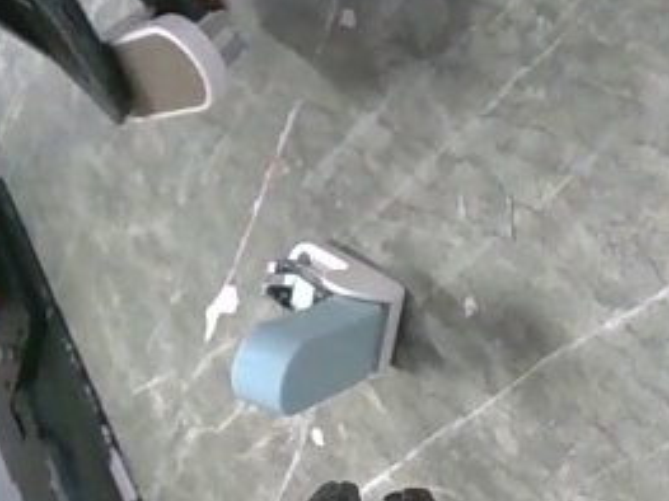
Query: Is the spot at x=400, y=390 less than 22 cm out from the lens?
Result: Nope.
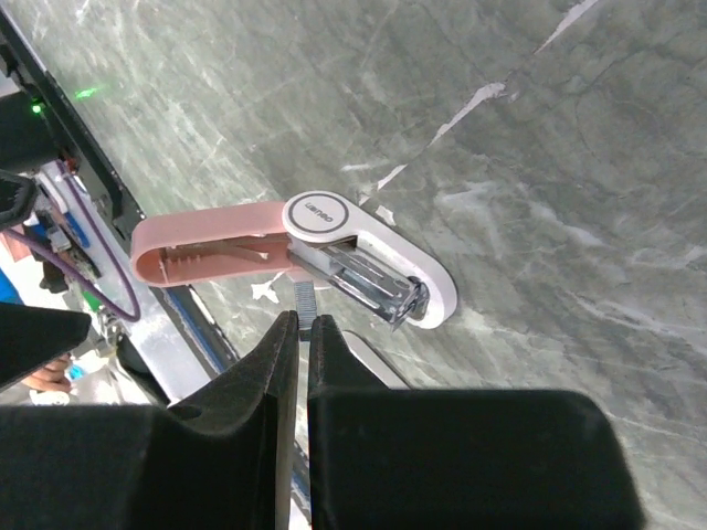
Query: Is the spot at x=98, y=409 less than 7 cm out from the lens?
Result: Yep.
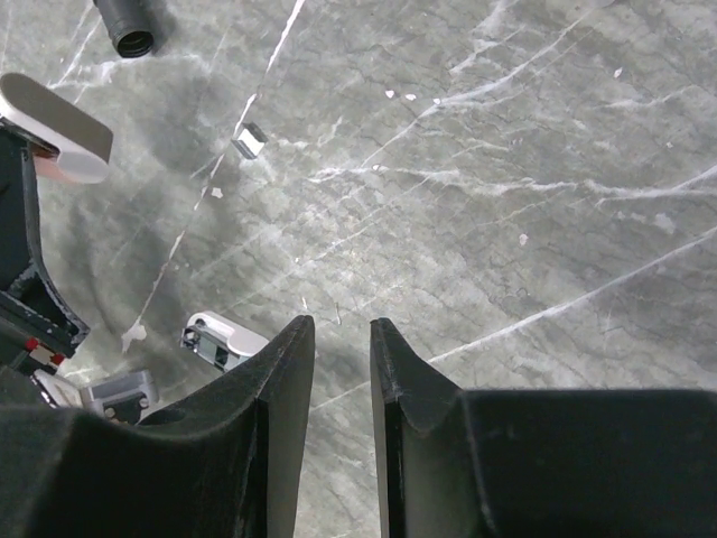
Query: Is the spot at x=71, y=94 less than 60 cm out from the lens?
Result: Yep.
